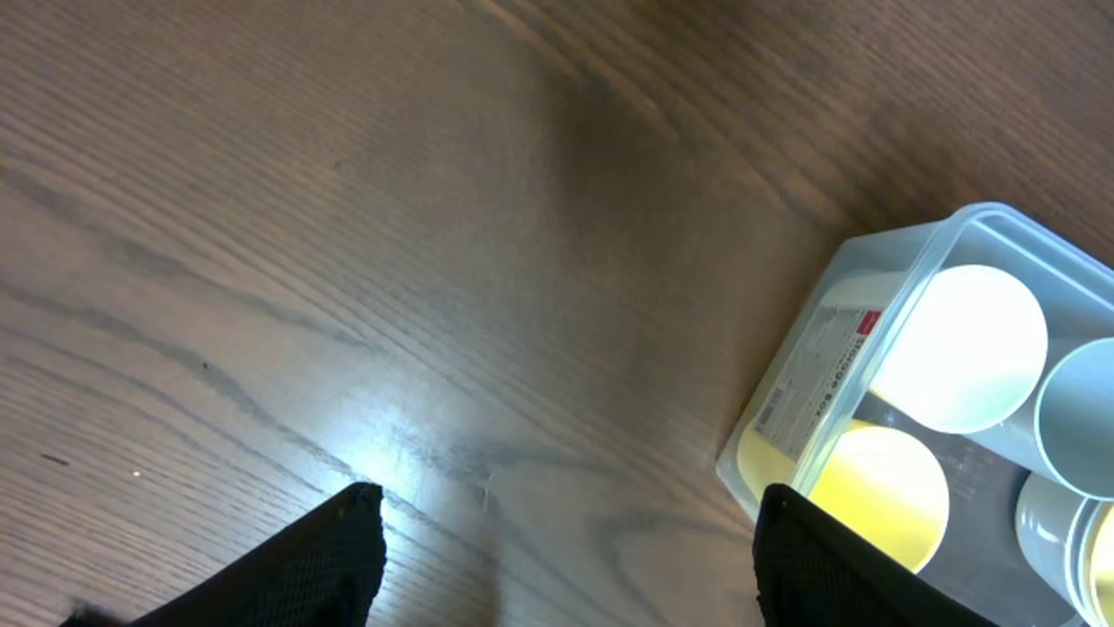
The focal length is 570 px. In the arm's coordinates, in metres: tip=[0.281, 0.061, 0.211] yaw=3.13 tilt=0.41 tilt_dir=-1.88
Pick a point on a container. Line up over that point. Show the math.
Container: at (810, 392)
Spot straight below the gripper: (509, 347)
Offset right in the image ≈ 0.141 m
Offset up in the image ≈ -0.014 m
Image right, in the arm's axes = (cos(yaw), sin(yaw)) = (cos(3.13), sin(3.13)) = (-1.000, 0.012)
Image up, in the arm's axes = (-sin(yaw), cos(yaw)) = (-0.012, -1.000)
Move = offset right × image right + offset up × image up = 0.141 × (-1.000, 0.012) + (-0.014) × (-0.012, -1.000) = (-0.141, 0.016) m
Goal = tip + move = (0.281, 0.061) + (-0.141, 0.016) = (0.140, 0.077) m
Length of the move = √((-0.141)² + 0.016²) = 0.142 m
Lined up already (within 0.02 m)? 0.142 ≥ 0.02, so no
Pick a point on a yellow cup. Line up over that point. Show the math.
Yellow cup: at (879, 490)
Spot straight below the gripper: (509, 347)
Offset right in the image ≈ 0.165 m
Offset up in the image ≈ -0.055 m
Image right, in the arm's axes = (cos(yaw), sin(yaw)) = (cos(3.13), sin(3.13)) = (-1.000, 0.012)
Image up, in the arm's axes = (-sin(yaw), cos(yaw)) = (-0.012, -1.000)
Move = offset right × image right + offset up × image up = 0.165 × (-1.000, 0.012) + (-0.055) × (-0.012, -1.000) = (-0.164, 0.057) m
Goal = tip + move = (0.281, 0.061) + (-0.164, 0.057) = (0.117, 0.118) m
Length of the move = √((-0.164)² + 0.057²) = 0.174 m
Lined up already (within 0.02 m)? 0.174 ≥ 0.02, so no
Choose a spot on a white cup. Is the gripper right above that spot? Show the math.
White cup: at (1053, 438)
Spot straight below the gripper: (509, 347)
Offset right in the image ≈ 0.253 m
Offset up in the image ≈ -0.033 m
Image right, in the arm's axes = (cos(yaw), sin(yaw)) = (cos(3.13), sin(3.13)) = (-1.000, 0.012)
Image up, in the arm's axes = (-sin(yaw), cos(yaw)) = (-0.012, -1.000)
Move = offset right × image right + offset up × image up = 0.253 × (-1.000, 0.012) + (-0.033) × (-0.012, -1.000) = (-0.253, 0.036) m
Goal = tip + move = (0.281, 0.061) + (-0.253, 0.036) = (0.028, 0.097) m
Length of the move = √((-0.253)² + 0.036²) = 0.256 m
Lined up (within 0.02 m)? 0.256 ≥ 0.02, so no
